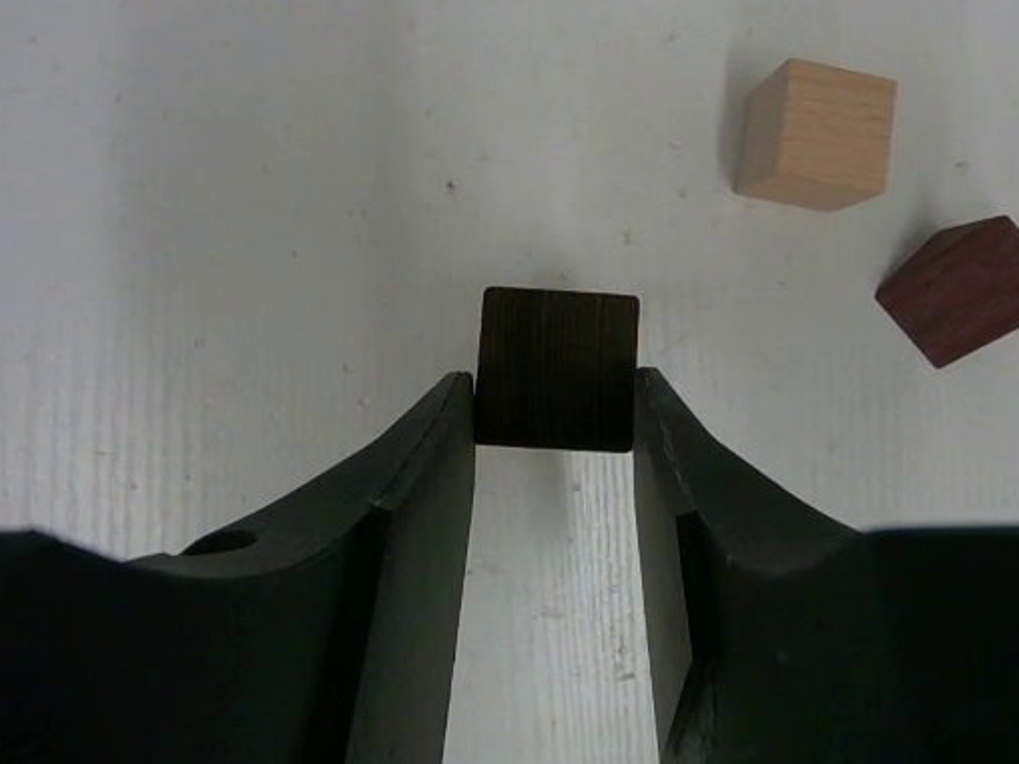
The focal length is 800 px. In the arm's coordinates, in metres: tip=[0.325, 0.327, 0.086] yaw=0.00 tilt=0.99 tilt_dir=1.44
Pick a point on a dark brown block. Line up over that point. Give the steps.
Dark brown block: at (560, 351)
Spot straight below the gripper: (555, 390)
Gap right in the picture ≈ 0.001 m
Gap up in the picture ≈ 0.007 m
Picture right, in the arm's axes = (cos(yaw), sin(yaw)) = (cos(0.00), sin(0.00)) = (1.000, 0.000)
Picture up, in the arm's axes = (-sin(yaw), cos(yaw)) = (0.000, 1.000)
Move = gap right × picture right + gap up × picture up = 0.001 × (1.000, 0.000) + 0.007 × (0.000, 1.000) = (0.001, 0.007) m
New position = tip + move = (0.325, 0.327) + (0.001, 0.007) = (0.326, 0.334) m
Length of the move = √(0.001² + 0.007²) = 0.007 m
Lined up to begin with (within 0.02 m)? 0.007 < 0.02, so yes
